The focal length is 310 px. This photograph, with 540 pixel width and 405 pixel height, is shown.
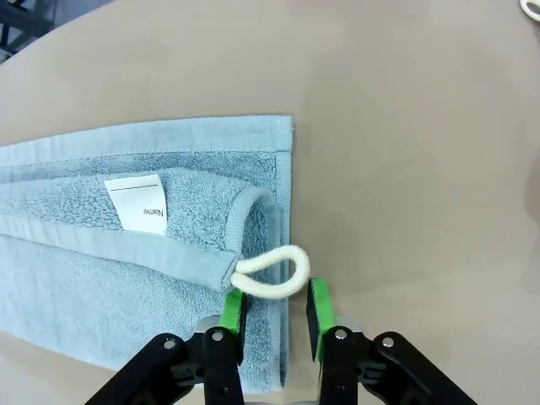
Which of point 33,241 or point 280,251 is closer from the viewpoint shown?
point 280,251

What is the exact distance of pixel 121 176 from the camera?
0.153 meters

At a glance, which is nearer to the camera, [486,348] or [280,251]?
[280,251]

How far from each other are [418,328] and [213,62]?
193 millimetres

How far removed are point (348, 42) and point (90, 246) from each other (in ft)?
0.626

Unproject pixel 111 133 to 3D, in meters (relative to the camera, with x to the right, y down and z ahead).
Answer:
(-0.097, -0.045, 0.164)

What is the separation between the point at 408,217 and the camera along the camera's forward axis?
151 millimetres

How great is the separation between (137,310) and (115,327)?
0.026 m

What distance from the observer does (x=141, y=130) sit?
162 millimetres

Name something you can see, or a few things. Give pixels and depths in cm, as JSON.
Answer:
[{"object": "folded towel", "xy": [126, 254], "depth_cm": 16.0}]

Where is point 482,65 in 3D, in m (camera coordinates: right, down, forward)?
(0.121, -0.082, 0.132)

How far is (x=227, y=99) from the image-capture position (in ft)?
0.505

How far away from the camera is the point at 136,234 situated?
0.515ft

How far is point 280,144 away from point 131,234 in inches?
3.73

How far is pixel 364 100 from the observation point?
145mm

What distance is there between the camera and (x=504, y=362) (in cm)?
15.4

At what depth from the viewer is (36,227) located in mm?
172

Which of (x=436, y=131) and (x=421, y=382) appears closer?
(x=421, y=382)
